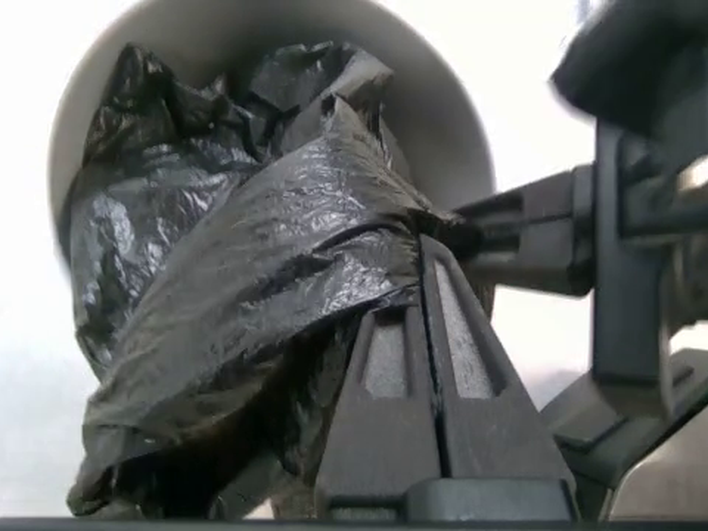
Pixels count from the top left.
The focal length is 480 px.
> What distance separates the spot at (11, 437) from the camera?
Somewhere near 0.402 m.
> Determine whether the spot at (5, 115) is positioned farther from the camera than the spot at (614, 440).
Yes
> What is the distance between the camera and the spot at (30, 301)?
0.418 m, roughly.
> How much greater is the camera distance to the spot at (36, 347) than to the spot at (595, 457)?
By about 0.153 m.
